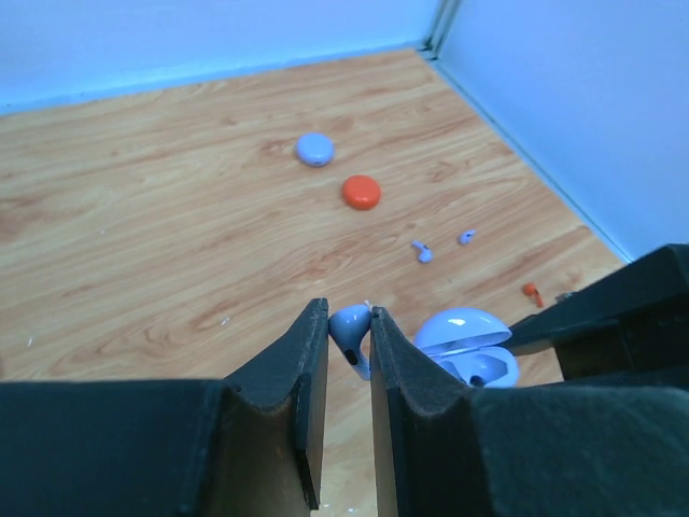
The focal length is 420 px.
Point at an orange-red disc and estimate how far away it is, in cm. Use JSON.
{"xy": [362, 193], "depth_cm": 52.6}
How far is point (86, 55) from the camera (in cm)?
51.5
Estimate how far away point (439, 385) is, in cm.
8.0
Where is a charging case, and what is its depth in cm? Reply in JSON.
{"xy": [460, 338], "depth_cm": 18.8}
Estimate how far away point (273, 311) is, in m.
0.434
